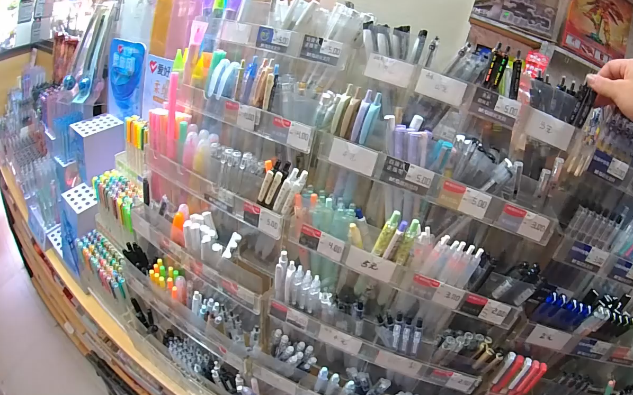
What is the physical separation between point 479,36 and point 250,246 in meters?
1.88

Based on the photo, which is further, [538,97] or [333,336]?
[333,336]

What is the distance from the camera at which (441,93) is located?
12.88 inches

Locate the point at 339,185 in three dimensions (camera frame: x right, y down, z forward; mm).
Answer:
(28, -15, 393)

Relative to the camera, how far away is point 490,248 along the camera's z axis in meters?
0.33

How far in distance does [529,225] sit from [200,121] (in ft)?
1.53

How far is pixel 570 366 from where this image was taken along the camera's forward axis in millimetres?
308

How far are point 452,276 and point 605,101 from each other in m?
0.28

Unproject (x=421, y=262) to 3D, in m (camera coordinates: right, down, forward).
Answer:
(0.111, 0.071, 0.335)

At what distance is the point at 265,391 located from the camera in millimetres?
448

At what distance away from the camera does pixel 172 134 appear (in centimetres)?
44.6

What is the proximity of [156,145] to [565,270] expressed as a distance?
1.951ft

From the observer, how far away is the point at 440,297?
0.33 meters

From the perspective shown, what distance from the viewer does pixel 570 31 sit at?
1.18 metres

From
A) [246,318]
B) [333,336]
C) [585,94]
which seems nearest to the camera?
[585,94]

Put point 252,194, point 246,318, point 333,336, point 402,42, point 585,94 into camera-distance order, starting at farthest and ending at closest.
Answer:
1. point 246,318
2. point 252,194
3. point 333,336
4. point 402,42
5. point 585,94

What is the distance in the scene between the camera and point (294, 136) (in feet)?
1.26

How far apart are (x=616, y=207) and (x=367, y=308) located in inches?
13.89

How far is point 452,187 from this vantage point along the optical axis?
0.32 meters

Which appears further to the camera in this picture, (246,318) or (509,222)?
(246,318)

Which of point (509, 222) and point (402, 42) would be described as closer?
point (509, 222)

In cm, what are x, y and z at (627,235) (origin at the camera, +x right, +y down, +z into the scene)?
(34.6, 5.0, 24.3)

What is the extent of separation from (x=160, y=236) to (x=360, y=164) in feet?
1.10
